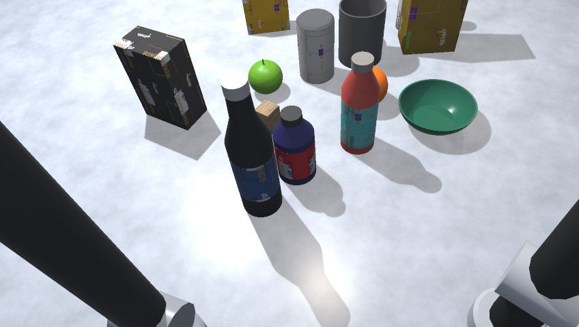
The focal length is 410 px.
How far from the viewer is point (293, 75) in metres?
0.797

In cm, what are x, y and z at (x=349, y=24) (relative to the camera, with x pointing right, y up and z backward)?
(10.7, 24.7, -72.6)

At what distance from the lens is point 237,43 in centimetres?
88.1

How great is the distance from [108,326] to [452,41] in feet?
2.416

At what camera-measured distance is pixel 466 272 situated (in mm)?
521

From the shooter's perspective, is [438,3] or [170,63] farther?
[438,3]

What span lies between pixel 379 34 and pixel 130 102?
48.6 cm

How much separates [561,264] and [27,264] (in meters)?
0.643

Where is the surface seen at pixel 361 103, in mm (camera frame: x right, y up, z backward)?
(101, 84, -573)

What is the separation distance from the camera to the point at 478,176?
61.3 cm

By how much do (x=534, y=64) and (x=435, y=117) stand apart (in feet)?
0.803

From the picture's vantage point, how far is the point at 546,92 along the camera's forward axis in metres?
0.713

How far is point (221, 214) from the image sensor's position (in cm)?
60.8

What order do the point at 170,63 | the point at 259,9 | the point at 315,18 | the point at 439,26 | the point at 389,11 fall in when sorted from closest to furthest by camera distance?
the point at 170,63 < the point at 315,18 < the point at 439,26 < the point at 259,9 < the point at 389,11

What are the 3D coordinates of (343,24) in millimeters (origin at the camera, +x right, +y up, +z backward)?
(97, 251, -741)

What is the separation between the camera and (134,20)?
0.976 m

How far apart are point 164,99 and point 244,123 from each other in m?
0.274

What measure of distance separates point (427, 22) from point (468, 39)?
12.9cm

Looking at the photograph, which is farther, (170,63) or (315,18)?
(315,18)

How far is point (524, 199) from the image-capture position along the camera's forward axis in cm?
58.2

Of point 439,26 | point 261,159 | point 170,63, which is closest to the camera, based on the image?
point 261,159

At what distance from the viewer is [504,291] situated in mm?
376

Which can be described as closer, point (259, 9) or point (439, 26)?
point (439, 26)
